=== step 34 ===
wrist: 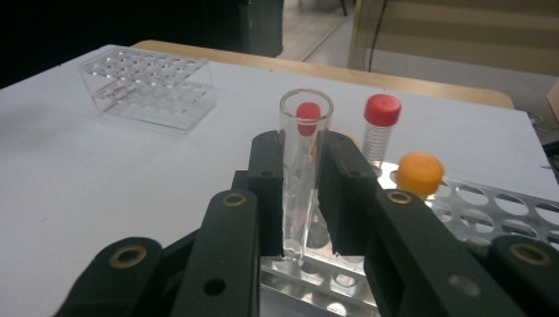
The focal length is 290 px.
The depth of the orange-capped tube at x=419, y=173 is 13.5cm.
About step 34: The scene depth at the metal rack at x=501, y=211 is 18.5cm.
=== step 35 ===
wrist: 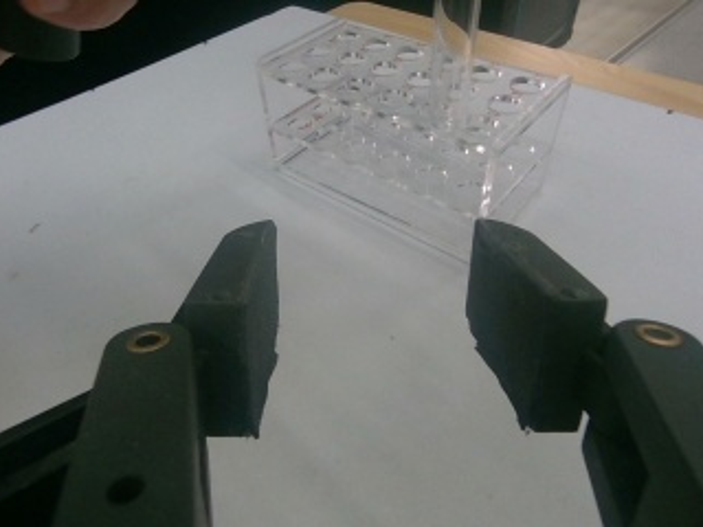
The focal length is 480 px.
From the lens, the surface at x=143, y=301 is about 24.7cm away.
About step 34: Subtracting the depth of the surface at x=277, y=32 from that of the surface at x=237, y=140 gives -170.1cm.
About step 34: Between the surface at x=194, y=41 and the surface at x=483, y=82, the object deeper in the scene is the surface at x=483, y=82.
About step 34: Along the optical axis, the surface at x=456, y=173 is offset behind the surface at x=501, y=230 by 14.3cm.
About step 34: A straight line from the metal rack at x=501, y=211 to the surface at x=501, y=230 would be 1.6cm long.
